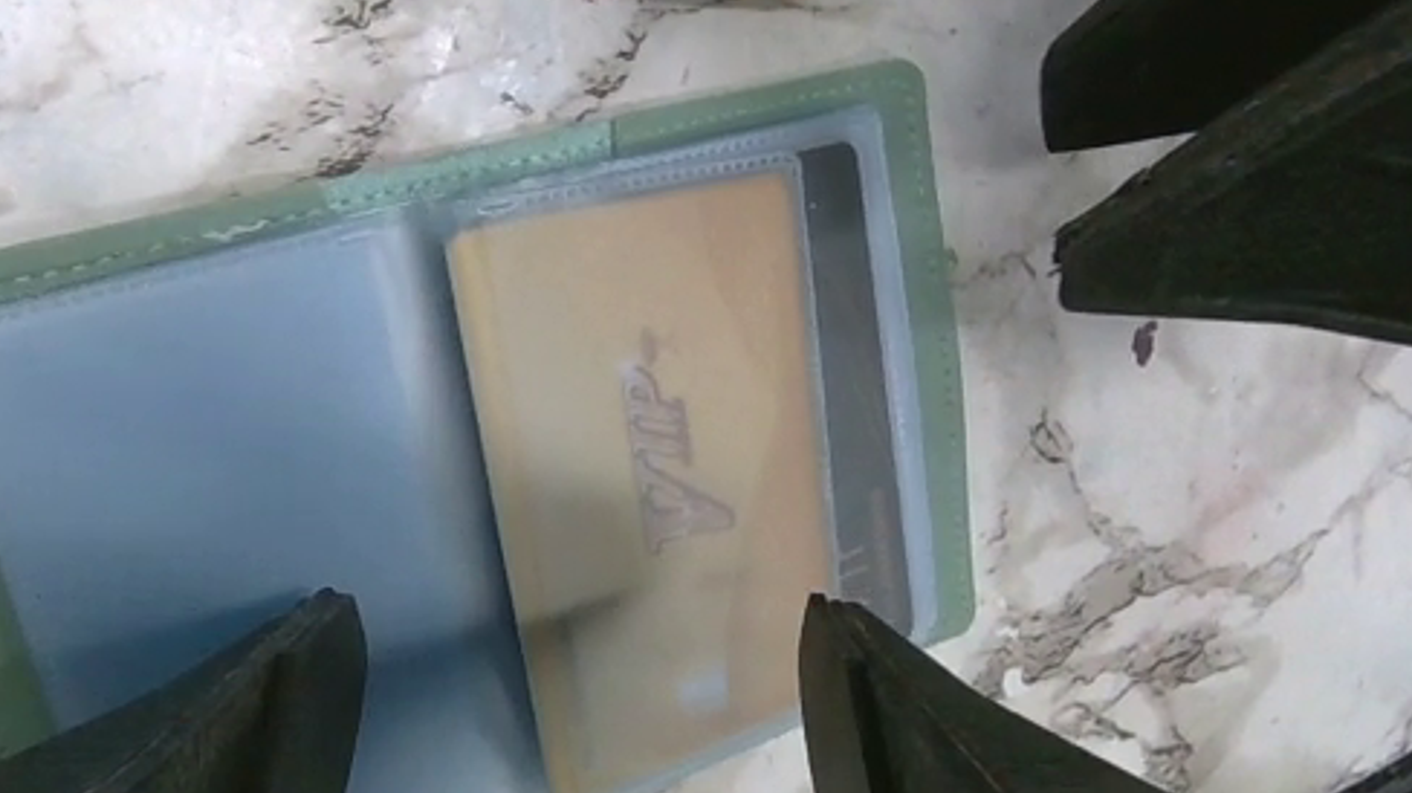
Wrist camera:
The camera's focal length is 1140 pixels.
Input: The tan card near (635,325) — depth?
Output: 6.4 in
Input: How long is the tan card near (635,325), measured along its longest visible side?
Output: 3.4 in
